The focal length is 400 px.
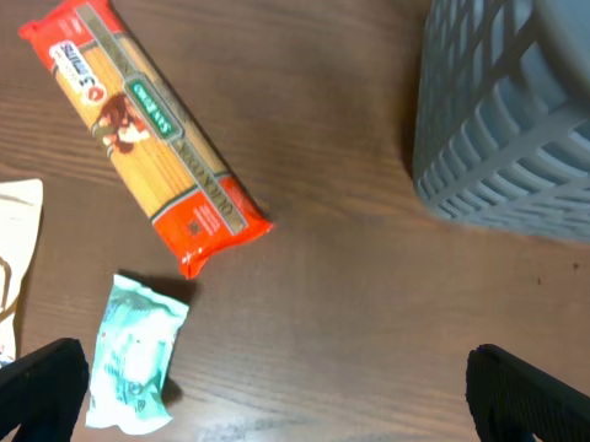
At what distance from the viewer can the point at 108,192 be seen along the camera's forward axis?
378 mm

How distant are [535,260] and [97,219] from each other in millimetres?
415

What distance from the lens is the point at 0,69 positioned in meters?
0.399

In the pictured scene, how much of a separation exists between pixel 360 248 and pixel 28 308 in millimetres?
313

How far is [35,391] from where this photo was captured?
0.246ft

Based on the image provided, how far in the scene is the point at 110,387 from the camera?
1.005 feet

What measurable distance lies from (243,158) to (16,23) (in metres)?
0.292

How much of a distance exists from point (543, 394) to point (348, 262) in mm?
305

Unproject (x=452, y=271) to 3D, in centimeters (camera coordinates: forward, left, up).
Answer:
(37.7, -14.6, -4.7)

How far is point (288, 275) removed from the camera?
1.215ft

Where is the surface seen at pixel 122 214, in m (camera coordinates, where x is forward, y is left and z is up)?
(0.375, 0.166, 0.007)

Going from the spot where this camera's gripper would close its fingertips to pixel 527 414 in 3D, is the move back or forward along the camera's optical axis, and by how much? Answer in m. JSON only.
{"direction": "back", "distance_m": 0.021}

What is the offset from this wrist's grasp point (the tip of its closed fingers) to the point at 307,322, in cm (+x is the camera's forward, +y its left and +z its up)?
(26.8, -1.7, -5.8)

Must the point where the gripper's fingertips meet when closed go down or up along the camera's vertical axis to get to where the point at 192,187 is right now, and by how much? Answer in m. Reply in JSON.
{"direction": "up", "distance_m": 0.064}

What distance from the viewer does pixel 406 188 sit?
0.392m

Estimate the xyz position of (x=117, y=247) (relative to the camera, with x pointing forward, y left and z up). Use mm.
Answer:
(368, 168, -25)

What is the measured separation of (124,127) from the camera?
356 mm

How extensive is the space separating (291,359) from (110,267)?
7.41 inches

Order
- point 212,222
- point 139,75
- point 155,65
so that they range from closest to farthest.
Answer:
point 212,222 → point 139,75 → point 155,65

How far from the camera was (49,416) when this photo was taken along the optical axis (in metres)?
0.081

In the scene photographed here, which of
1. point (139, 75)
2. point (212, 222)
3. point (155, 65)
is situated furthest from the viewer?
point (155, 65)

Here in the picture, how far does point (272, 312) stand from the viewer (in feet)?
1.191

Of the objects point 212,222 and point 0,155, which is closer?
point 212,222

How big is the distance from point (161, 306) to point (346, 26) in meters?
0.338

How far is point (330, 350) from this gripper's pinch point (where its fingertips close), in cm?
27.9

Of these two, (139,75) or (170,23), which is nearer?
(139,75)

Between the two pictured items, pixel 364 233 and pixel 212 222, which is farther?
pixel 364 233
